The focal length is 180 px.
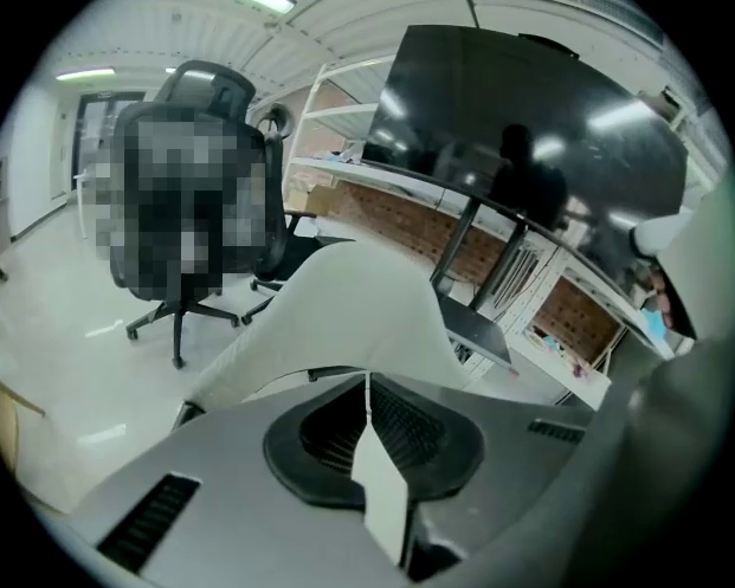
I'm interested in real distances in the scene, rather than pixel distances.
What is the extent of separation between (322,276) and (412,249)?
134.1cm

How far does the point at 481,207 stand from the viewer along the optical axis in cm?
64.9

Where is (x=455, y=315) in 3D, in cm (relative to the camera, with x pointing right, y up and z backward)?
(30.7, -7.6, -58.6)

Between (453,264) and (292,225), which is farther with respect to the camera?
(453,264)

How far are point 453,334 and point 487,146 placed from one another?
0.587 m

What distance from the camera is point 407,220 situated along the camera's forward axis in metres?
1.453

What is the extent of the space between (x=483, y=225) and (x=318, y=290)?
4.170 feet

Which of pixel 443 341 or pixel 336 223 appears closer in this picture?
pixel 443 341

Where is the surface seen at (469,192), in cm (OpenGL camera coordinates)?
(31.9, 31.8, -46.6)

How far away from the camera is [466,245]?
4.015 ft

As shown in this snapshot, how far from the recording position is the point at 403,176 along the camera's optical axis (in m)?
0.763

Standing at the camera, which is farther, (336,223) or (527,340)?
(336,223)

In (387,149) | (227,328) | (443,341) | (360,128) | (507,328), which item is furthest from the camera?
(360,128)

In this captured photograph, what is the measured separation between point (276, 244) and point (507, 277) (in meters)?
1.389

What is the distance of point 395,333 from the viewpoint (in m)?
0.351

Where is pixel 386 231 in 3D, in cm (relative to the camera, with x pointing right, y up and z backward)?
(17.6, 58.4, -159.1)

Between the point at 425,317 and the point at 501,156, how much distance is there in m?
0.534

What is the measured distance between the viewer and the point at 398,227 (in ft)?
4.987

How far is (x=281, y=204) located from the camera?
642 mm

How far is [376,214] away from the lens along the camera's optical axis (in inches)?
63.33

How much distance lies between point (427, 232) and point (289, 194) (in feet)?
3.938

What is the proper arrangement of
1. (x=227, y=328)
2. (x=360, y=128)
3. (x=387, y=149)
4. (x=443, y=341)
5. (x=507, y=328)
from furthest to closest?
1. (x=360, y=128)
2. (x=227, y=328)
3. (x=507, y=328)
4. (x=387, y=149)
5. (x=443, y=341)

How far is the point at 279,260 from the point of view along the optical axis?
748mm
